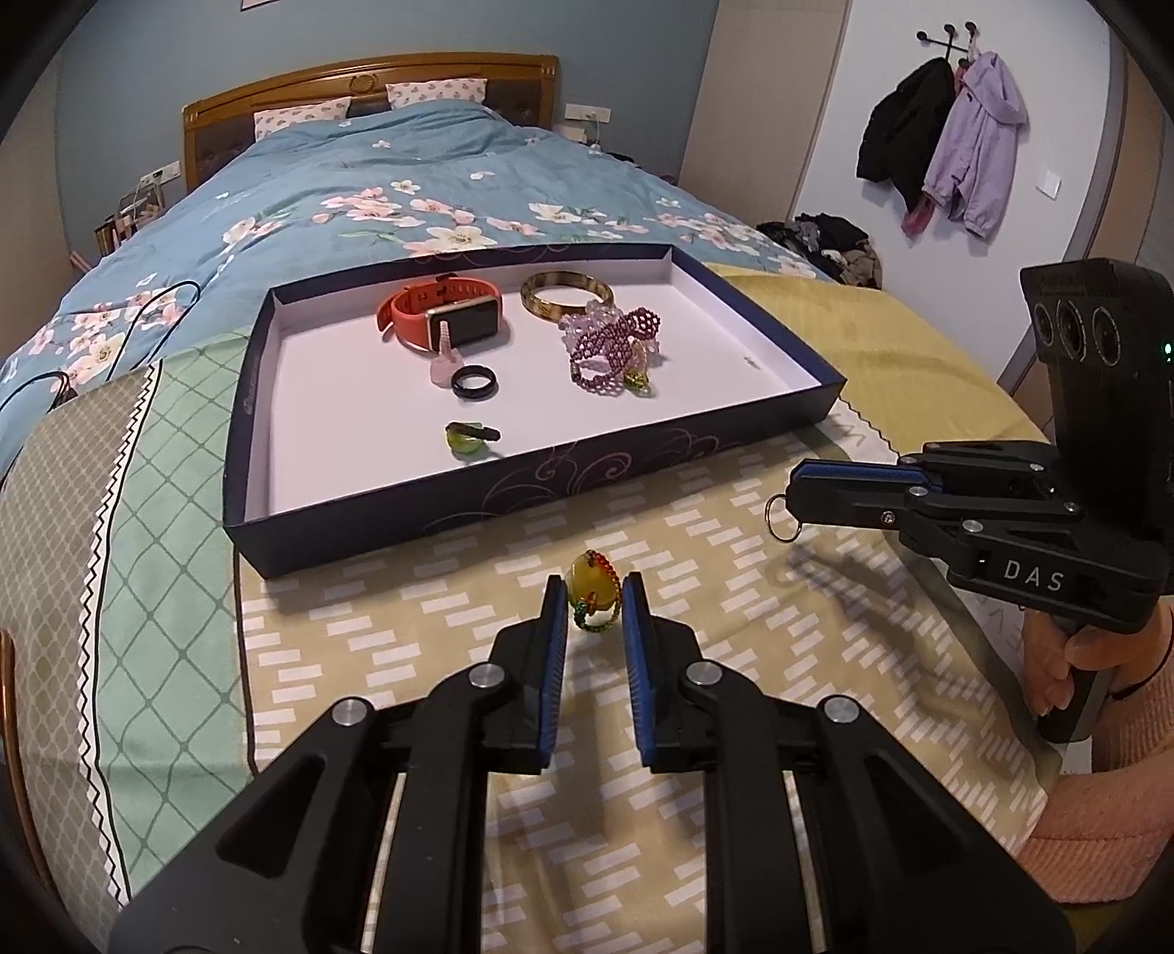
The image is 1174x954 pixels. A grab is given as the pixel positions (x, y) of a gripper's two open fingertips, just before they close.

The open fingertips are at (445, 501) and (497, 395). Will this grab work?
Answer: No

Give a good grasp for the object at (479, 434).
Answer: [[465, 417], [480, 467]]

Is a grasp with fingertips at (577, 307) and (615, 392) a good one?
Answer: No

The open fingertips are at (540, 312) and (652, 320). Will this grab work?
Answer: No

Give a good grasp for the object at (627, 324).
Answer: [[536, 338], [675, 346]]

